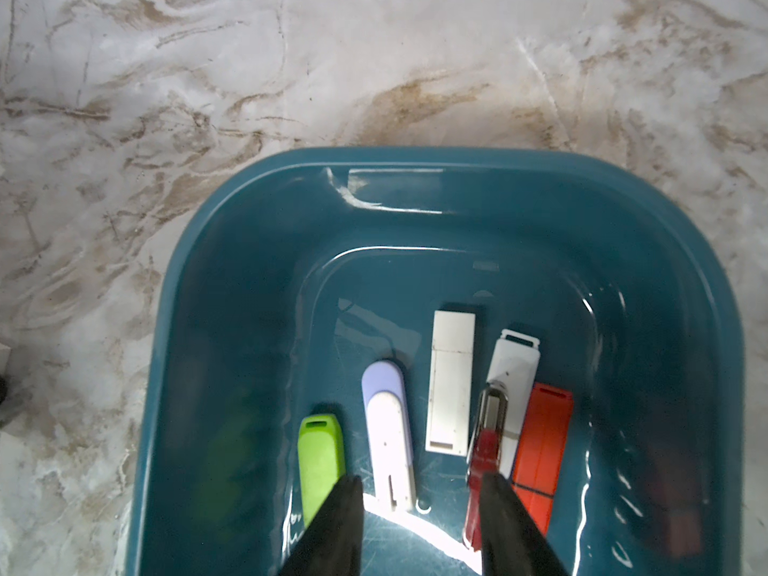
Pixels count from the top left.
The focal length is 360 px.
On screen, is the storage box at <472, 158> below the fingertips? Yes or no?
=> no
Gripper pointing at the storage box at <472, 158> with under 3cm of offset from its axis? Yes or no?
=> no
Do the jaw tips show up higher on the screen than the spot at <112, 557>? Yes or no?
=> yes
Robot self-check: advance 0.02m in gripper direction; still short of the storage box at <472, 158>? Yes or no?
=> yes
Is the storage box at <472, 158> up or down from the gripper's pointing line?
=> up
